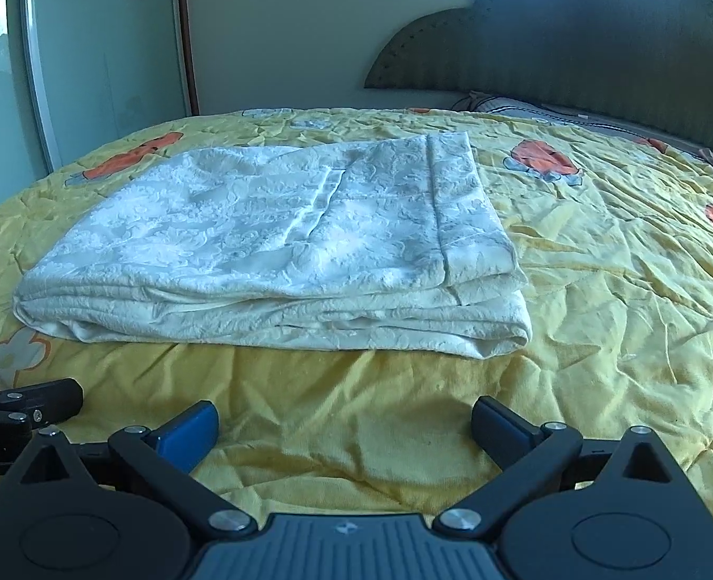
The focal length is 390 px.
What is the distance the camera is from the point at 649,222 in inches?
11.67

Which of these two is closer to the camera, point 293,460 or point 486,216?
point 293,460

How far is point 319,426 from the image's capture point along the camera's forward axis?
0.14 metres

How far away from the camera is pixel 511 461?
0.10 metres

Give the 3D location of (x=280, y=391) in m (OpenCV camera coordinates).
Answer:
(-0.030, 0.041, 0.153)

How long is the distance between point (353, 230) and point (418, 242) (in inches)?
1.60

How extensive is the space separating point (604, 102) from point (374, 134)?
4.071 feet

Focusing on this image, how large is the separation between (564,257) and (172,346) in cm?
24.1

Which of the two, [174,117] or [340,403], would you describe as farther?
[174,117]

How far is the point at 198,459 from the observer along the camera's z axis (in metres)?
0.11

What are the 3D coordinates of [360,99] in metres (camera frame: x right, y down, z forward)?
(0.021, -0.730, 1.387)

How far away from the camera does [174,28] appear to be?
1.23 metres

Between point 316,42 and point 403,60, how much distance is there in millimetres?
339

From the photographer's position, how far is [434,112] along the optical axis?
26.91 inches

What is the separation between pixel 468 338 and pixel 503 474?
0.11m

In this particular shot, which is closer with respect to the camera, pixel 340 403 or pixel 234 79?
pixel 340 403

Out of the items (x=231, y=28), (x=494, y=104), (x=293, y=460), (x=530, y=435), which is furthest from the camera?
(x=231, y=28)

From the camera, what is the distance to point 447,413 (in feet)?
0.47

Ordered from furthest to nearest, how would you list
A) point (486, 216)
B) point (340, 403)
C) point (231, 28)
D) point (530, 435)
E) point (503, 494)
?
point (231, 28), point (486, 216), point (340, 403), point (530, 435), point (503, 494)

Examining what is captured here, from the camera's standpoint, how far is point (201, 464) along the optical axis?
123 mm

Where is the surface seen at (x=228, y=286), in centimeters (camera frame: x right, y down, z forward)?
(-5.3, -0.2, 15.9)

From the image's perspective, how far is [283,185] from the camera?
273mm

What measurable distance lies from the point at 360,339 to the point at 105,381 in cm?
12.2
